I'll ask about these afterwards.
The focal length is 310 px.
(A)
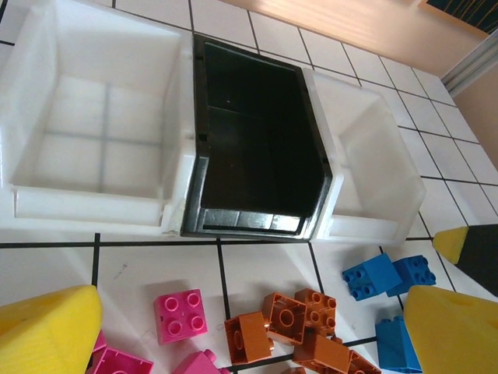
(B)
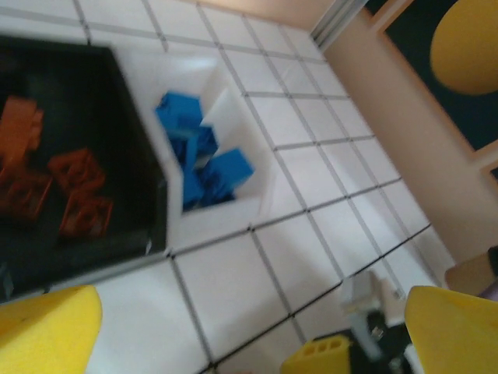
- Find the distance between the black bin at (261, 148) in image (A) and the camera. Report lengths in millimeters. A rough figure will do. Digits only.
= 353
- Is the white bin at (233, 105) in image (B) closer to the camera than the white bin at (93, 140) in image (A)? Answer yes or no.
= no
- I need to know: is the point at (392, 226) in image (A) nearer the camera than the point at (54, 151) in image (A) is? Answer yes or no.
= no
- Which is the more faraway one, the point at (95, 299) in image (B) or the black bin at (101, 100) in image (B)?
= black bin at (101, 100) in image (B)
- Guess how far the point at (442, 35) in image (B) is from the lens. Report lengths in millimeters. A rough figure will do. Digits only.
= 574
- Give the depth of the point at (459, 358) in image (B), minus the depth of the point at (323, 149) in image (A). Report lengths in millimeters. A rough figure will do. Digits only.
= -207
